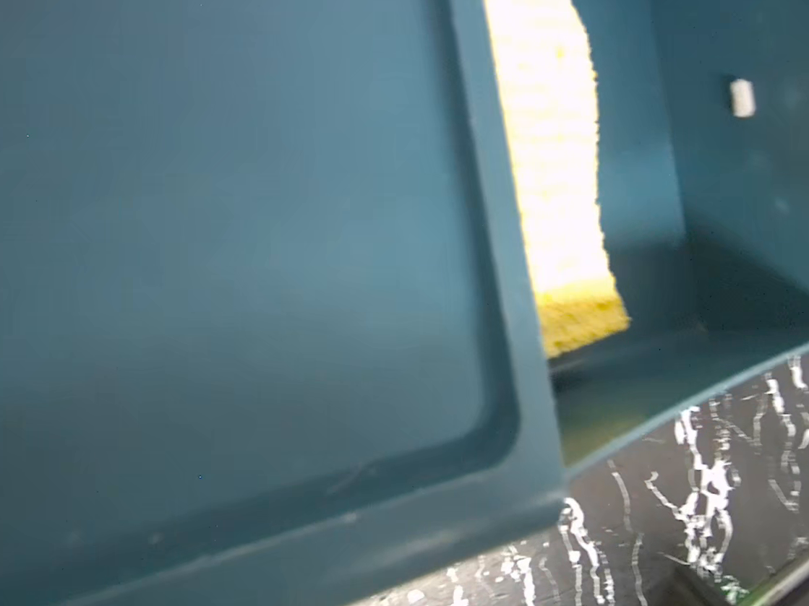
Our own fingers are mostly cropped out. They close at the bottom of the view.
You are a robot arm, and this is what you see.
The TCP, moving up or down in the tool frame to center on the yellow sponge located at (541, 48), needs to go 91 mm up.
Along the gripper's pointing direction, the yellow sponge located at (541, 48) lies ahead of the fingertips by 102 mm.
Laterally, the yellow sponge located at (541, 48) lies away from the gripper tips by 34 mm to the right.
